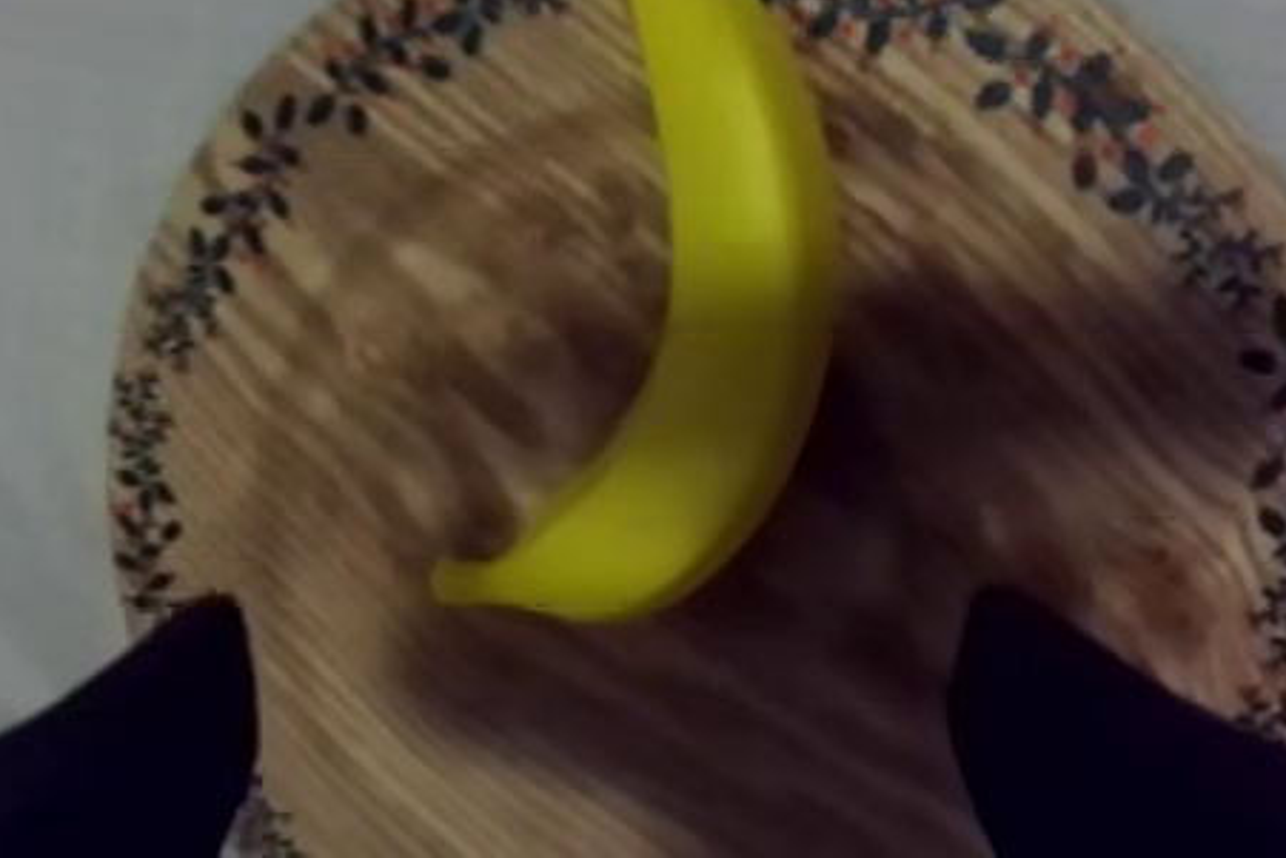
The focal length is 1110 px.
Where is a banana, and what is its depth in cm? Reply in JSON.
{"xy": [722, 272], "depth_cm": 21.8}
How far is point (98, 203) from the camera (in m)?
0.318
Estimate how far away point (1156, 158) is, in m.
0.203
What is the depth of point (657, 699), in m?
0.264
